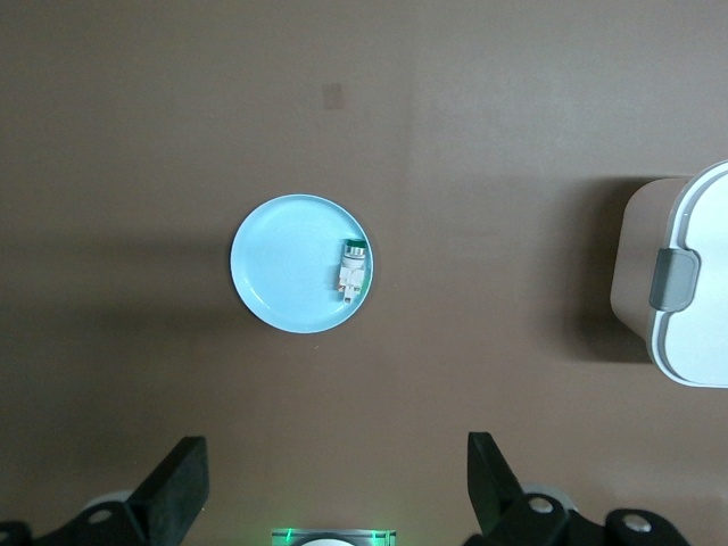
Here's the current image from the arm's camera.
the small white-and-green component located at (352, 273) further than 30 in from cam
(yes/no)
no

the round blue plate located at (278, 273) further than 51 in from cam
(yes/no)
no

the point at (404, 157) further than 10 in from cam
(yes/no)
yes

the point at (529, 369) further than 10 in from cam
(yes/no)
yes

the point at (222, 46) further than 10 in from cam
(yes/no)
yes

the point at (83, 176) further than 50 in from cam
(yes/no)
no

